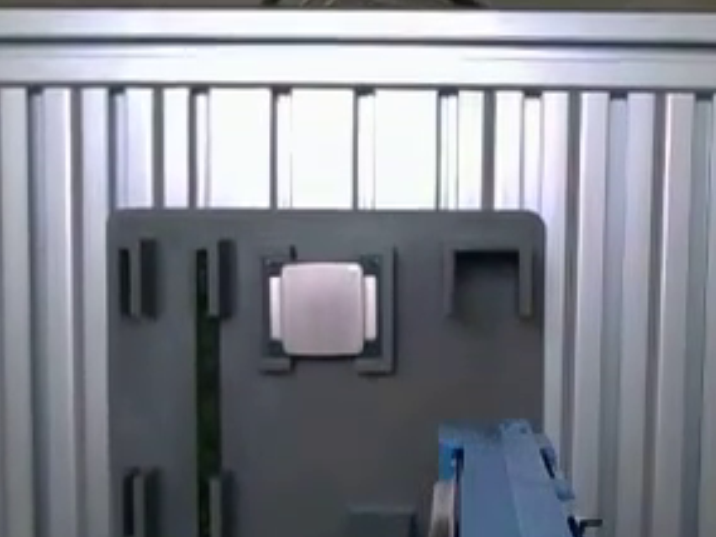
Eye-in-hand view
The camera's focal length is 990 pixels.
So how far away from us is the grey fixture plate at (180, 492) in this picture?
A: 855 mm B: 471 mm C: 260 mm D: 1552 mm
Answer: B: 471 mm
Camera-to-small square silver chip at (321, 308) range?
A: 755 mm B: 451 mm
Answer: B: 451 mm
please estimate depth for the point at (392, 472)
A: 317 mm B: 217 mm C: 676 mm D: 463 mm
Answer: D: 463 mm
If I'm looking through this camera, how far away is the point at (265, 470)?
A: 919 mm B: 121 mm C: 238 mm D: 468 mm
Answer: D: 468 mm
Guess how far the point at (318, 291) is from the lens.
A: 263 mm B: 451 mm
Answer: B: 451 mm
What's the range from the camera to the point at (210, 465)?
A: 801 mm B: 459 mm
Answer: B: 459 mm
